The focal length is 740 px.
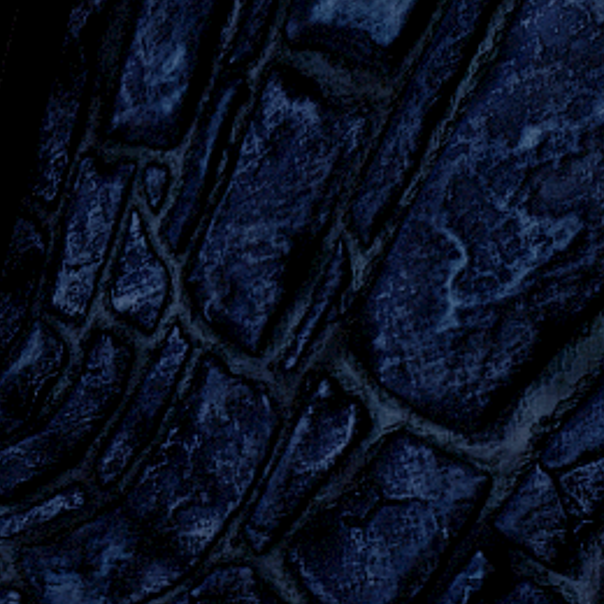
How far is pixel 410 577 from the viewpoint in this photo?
7.53 ft

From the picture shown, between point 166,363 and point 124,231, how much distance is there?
0.55 metres

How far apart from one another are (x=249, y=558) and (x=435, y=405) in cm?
89

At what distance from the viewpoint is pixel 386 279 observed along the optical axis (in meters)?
2.38

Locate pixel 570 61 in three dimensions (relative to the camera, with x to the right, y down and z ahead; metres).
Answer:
(0.65, -0.57, 2.14)

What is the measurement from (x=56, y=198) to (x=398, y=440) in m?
1.81

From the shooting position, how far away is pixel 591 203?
2.09 meters

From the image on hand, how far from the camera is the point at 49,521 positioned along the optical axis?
268cm

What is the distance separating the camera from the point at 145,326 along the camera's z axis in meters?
2.91

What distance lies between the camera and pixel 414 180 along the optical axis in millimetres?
2342

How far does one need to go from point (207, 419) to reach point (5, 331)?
1.22 meters

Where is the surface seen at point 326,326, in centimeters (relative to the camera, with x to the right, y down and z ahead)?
(7, 10, 248)

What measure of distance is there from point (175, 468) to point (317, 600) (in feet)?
2.48

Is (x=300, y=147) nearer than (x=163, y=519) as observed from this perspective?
Yes

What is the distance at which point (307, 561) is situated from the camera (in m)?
2.49

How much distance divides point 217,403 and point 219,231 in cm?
61

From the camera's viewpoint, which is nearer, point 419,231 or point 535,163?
point 535,163

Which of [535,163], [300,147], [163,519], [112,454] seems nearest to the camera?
[535,163]

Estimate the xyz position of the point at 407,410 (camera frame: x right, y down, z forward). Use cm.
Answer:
(31, 34, 232)

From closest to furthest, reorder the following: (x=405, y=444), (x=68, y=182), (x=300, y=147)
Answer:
(x=405, y=444)
(x=300, y=147)
(x=68, y=182)

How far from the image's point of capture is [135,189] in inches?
116

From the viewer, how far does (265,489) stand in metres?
2.59

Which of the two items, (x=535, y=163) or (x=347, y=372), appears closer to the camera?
(x=535, y=163)
